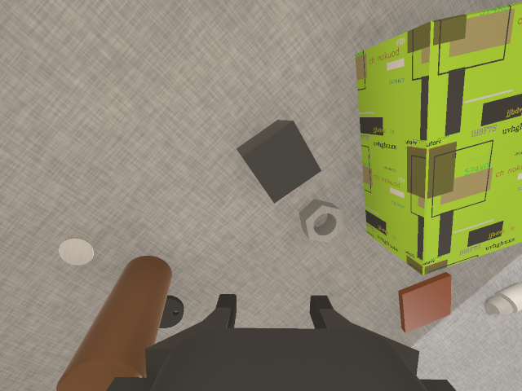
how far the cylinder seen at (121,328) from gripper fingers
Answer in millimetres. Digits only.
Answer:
77
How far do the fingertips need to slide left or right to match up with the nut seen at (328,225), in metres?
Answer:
right 0.042
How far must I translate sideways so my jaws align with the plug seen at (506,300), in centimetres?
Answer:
right 23.1
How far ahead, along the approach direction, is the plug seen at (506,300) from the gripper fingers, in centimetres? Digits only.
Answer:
8.2
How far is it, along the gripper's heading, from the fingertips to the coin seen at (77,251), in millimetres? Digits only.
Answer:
14
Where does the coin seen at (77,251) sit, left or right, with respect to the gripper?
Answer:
left
